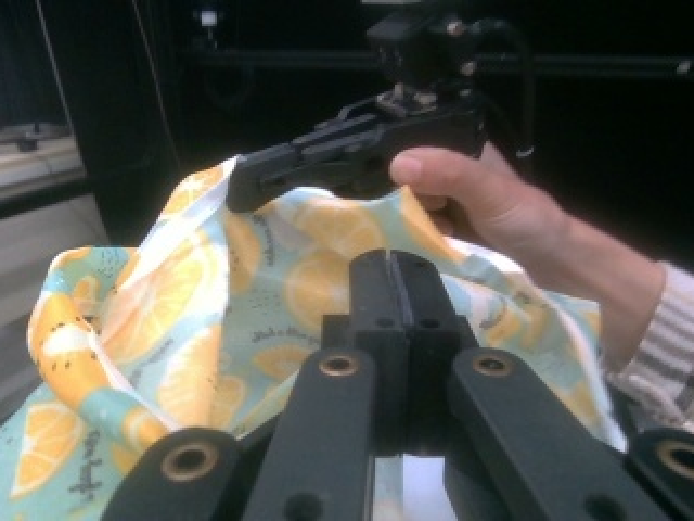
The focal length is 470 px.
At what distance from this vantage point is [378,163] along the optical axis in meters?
0.234

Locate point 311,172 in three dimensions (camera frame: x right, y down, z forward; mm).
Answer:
(-18, -43, 232)

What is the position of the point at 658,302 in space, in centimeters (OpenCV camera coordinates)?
(19.7, 2.7, 29.7)

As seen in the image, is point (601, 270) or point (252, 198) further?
point (601, 270)

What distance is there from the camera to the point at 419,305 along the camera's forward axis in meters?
0.089

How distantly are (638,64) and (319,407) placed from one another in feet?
3.940

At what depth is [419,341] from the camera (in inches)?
3.19

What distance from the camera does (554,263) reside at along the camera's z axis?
10.42 inches

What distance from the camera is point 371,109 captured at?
10.30 inches

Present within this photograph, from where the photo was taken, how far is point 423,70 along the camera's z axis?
0.814ft

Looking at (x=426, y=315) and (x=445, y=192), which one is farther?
(x=445, y=192)

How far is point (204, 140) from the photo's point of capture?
5.408ft

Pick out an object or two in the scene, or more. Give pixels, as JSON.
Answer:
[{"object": "bag", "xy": [211, 315]}]

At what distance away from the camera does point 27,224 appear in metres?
1.500

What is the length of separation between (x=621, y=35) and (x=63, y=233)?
1.734m

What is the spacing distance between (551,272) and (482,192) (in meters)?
0.071

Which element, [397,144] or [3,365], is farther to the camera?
[3,365]

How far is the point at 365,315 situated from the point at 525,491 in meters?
0.041
